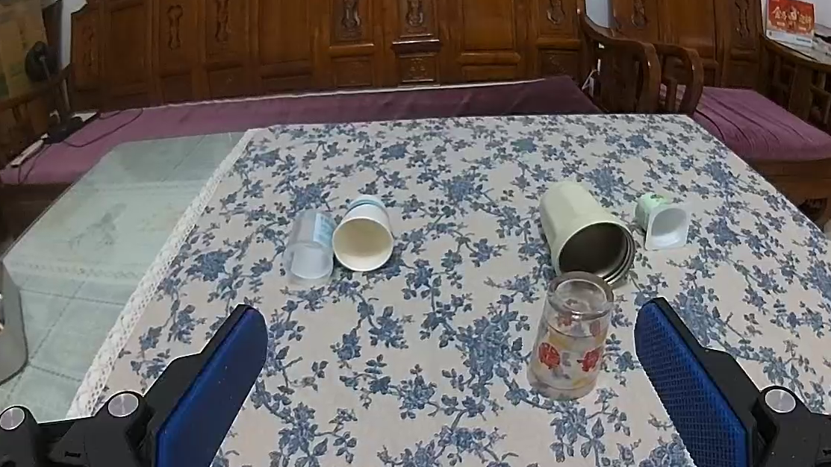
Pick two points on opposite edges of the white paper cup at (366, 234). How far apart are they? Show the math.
Actual span: about 6.9 cm
Endpoints: (341, 219), (392, 251)
Span in pixels = sqrt((392 - 341)^2 + (251 - 219)^2) = 60 px
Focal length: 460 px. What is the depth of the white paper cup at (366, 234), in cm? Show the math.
Depth = focal length * actual span / span in pixels = 460 * 6.9 / 60 = 52.9 cm
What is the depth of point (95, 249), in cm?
54.5
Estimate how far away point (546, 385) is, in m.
0.360
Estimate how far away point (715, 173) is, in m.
0.721
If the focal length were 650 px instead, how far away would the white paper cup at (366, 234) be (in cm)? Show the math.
Depth = focal length * actual span / span in pixels = 650 * 6.9 / 60 = 74.8 cm
